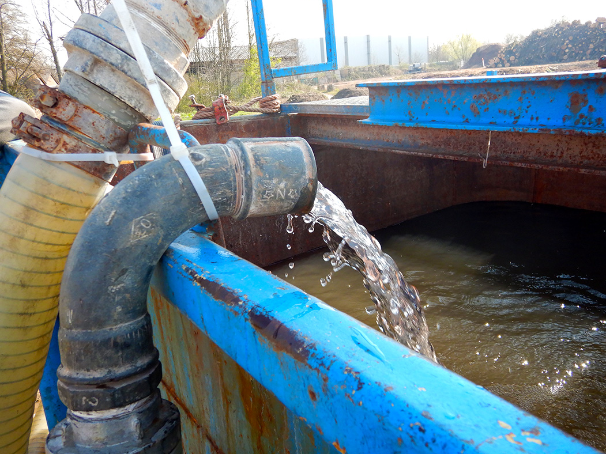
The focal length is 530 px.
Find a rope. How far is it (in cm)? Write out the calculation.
Location: (247, 107)
Endpoints: (192, 116), (279, 102)
Span in pixels = sqrt((279 - 192)^2 + (116 - 102)^2) = 88 px
True span: about 40.0 cm
Depth = focal length * true span / span in pixels = 530 * 40.0 / 88 = 240.9 cm
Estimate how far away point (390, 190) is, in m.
2.939
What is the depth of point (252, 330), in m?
0.782
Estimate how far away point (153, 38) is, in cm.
106.7
